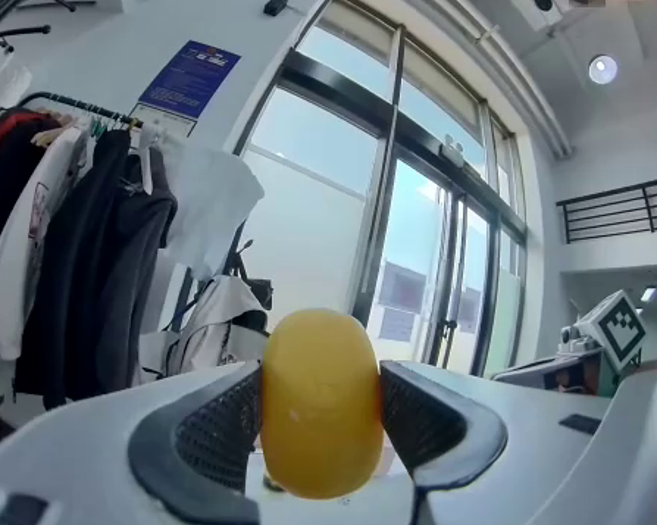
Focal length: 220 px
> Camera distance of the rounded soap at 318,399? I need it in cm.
8.5 cm
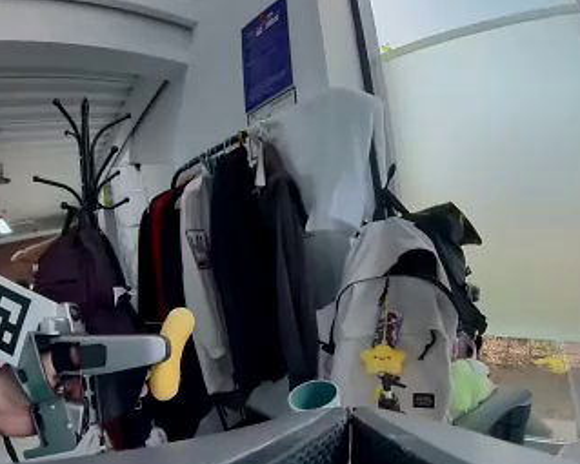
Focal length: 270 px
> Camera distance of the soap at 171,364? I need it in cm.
24.1 cm
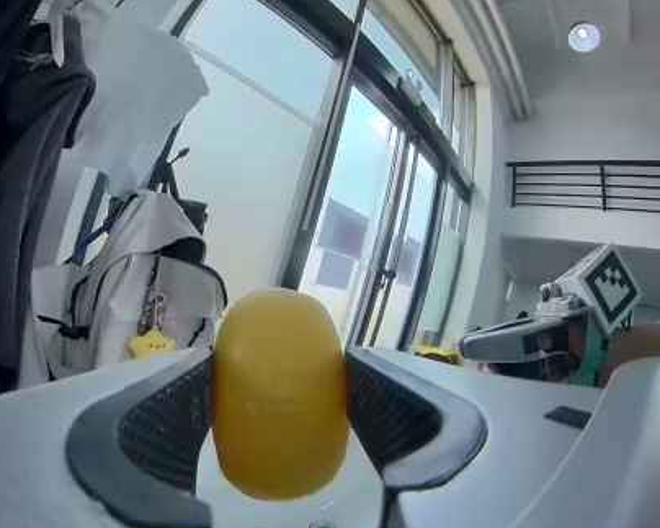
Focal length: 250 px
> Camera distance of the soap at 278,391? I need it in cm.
8.9 cm
